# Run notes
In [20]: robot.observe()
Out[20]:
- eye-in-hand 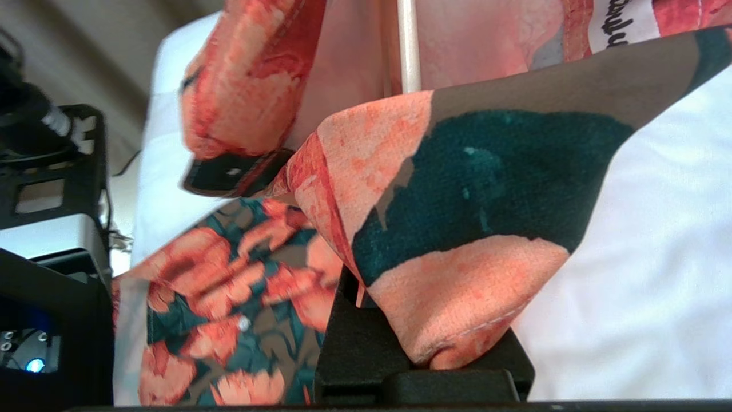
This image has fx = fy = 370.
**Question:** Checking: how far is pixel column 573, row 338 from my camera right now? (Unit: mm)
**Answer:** 311

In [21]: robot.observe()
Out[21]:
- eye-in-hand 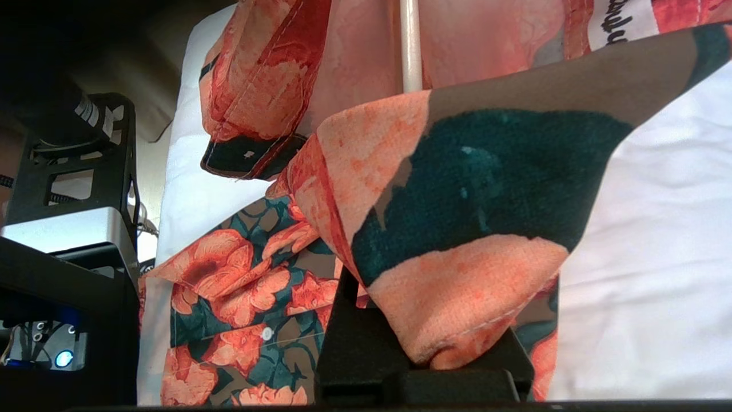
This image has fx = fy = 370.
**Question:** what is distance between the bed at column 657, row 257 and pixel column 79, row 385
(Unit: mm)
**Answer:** 551

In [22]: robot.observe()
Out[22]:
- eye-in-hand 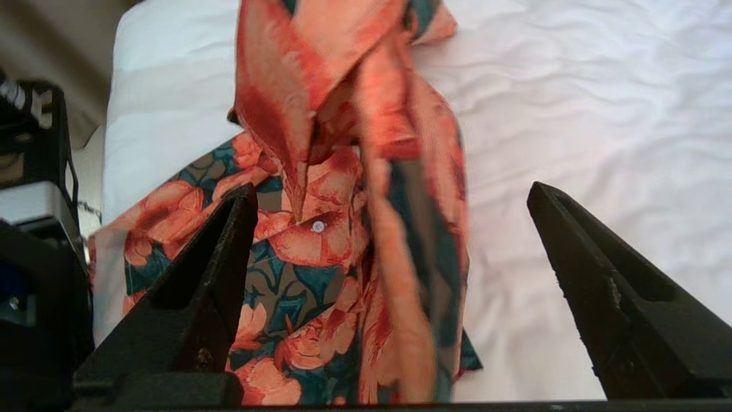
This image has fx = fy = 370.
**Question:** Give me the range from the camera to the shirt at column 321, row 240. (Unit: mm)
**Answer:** 392

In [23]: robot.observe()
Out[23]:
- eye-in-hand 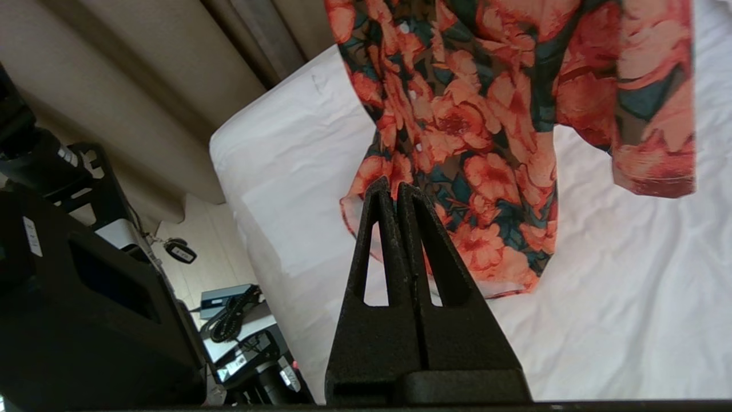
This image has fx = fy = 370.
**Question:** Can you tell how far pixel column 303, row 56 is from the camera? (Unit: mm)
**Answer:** 1329

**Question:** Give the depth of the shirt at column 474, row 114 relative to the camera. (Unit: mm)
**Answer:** 457

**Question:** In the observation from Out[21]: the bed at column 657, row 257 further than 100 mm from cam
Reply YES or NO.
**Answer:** YES

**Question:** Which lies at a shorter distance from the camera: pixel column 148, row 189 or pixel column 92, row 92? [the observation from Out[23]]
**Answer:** pixel column 92, row 92

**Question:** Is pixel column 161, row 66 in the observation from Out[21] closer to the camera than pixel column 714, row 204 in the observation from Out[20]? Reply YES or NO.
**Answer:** NO

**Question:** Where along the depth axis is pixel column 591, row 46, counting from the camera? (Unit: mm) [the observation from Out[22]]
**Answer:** 444

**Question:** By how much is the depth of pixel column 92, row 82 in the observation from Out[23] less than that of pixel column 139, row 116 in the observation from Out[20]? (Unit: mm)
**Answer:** 176

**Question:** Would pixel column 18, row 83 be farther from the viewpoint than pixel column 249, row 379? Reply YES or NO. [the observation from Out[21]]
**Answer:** YES

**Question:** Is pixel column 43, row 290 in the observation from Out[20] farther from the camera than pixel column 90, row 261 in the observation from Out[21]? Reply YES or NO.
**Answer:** NO

